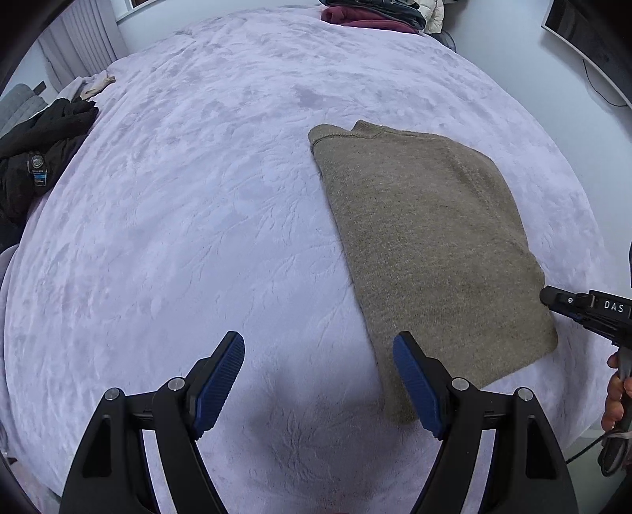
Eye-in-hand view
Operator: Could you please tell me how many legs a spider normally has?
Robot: Eight legs
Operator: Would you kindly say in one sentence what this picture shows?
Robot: It shows a folded brownish garment on a pale purple bed cover, with black gripper fingers in front and another hand-held tool at the right.
Operator: How far off is the lilac bed cover at [197, 197] from whoever took this picture? A rough figure will do.
Robot: The lilac bed cover at [197, 197] sits about 10in away.
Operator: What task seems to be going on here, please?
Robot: Someone seems to be folding a garment on a bed using hand-held grippers.
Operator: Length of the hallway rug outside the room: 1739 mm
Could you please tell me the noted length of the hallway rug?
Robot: 1739 mm
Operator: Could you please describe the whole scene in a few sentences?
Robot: A folded olive-brown garment lies on a bed with a pale lilac, mottled cover, and two black gripper fingers with dark blue pads reach in from the bottom. At the right, a hand holds a black device marked "DAS" whose tip is at the garment's edge. Dark clothing lies at the left, more folded fabric sits at the far end, and a dark screen is on the wall at the upper right.
